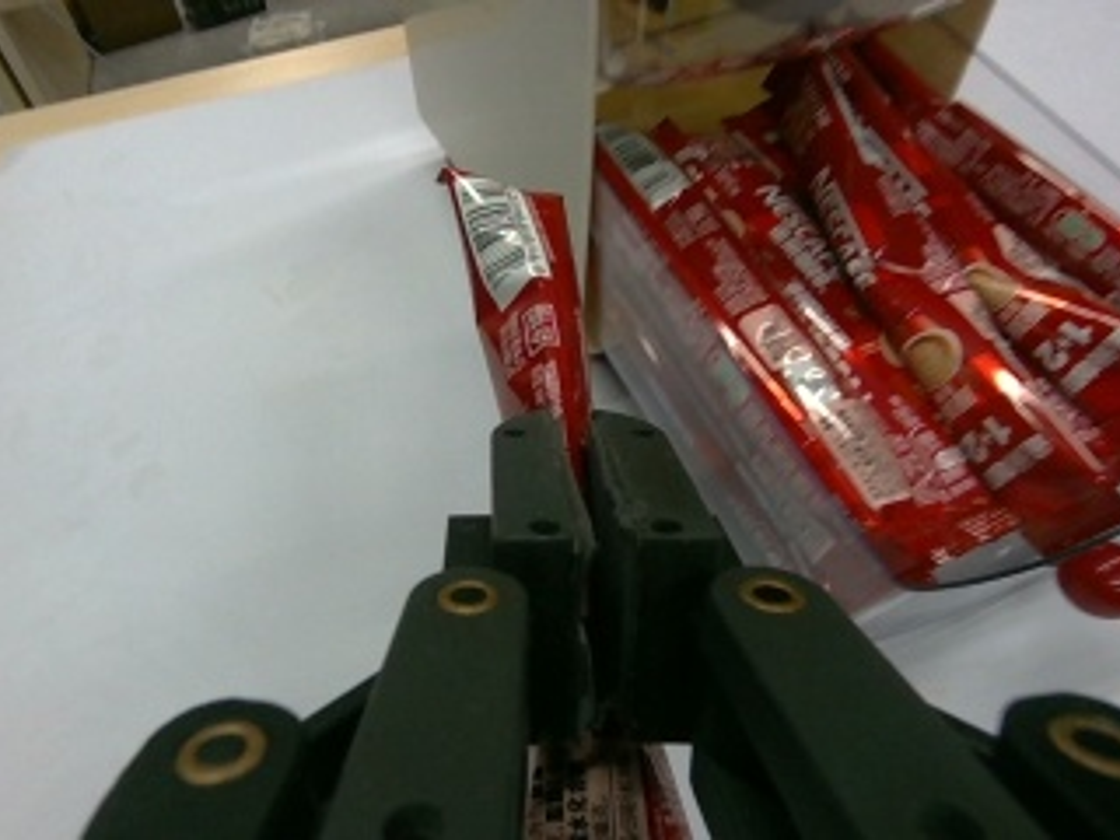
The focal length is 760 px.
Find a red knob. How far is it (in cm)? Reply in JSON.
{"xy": [1104, 579], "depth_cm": 16.3}
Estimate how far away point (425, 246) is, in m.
0.303
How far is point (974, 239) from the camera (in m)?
0.197
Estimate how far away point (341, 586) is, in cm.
21.2
